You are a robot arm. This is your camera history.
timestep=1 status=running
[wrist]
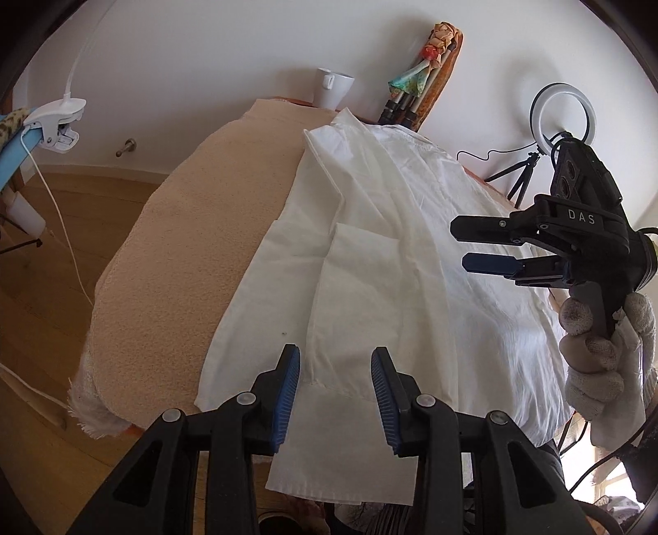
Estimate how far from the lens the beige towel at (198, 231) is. ~162mm
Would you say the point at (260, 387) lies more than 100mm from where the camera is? no
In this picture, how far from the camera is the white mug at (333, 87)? ~401mm
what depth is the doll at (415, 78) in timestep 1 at ~388mm
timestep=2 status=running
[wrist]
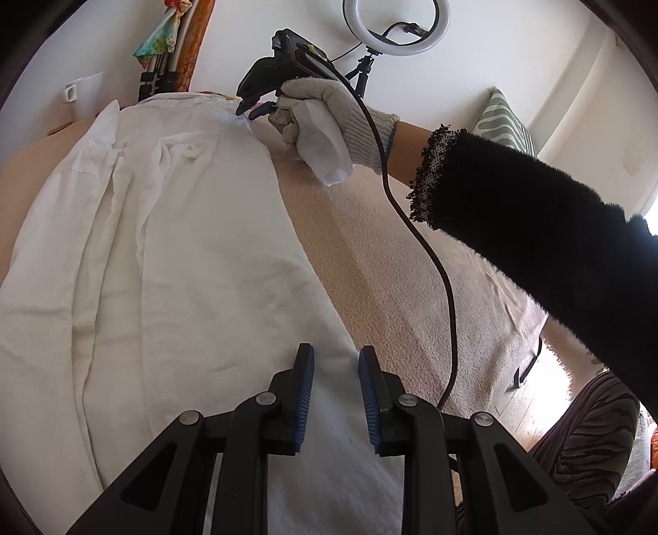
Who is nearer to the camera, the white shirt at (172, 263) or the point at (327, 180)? the white shirt at (172, 263)
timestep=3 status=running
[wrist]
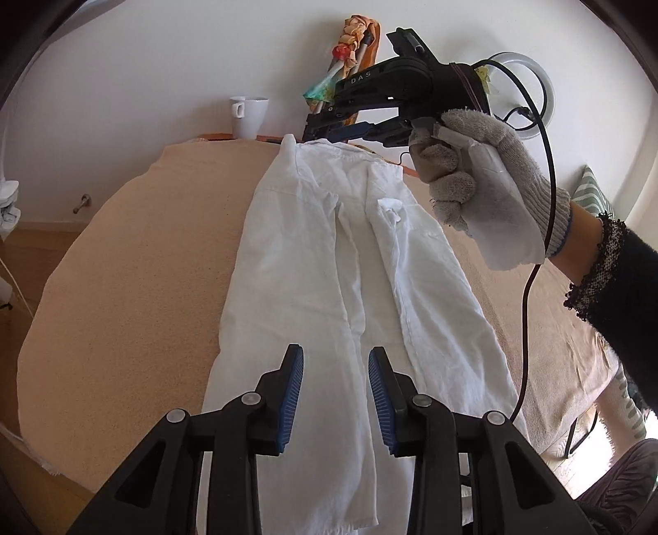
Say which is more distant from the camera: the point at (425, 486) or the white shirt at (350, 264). the white shirt at (350, 264)
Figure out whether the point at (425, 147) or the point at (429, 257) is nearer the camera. the point at (425, 147)
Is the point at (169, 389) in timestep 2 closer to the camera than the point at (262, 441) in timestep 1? no
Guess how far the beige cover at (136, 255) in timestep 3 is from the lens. ~184mm
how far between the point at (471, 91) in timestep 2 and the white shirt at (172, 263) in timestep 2 ~996mm
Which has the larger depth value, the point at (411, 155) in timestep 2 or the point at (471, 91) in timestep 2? the point at (471, 91) in timestep 2
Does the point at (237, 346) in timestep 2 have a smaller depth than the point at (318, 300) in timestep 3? yes
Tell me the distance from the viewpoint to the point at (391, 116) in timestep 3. ~502mm
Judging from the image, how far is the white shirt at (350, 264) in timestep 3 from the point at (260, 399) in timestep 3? ~175mm
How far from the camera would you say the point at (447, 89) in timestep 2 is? ~569mm
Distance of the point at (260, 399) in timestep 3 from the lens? ~77mm
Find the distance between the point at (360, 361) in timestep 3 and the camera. ~169mm
